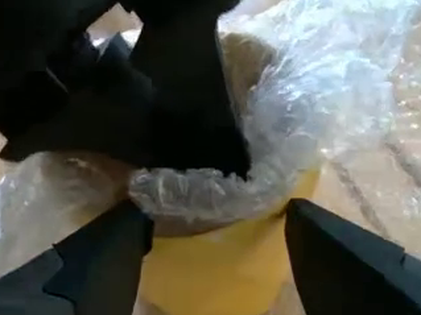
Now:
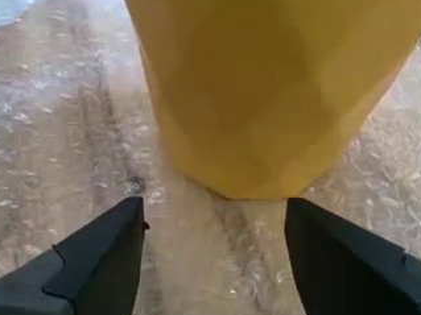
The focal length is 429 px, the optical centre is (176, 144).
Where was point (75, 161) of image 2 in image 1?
hidden
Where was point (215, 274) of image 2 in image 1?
out of view
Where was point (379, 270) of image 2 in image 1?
on the gripper
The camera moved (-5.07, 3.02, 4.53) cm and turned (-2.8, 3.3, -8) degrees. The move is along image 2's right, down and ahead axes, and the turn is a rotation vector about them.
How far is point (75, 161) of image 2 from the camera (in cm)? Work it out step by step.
Same point in image 1: hidden, so can't triangulate
Depth by eye ≈ 16.4 cm
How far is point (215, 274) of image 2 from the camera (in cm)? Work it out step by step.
Same point in image 1: out of view, so can't triangulate
Depth by eye ≈ 13.6 cm
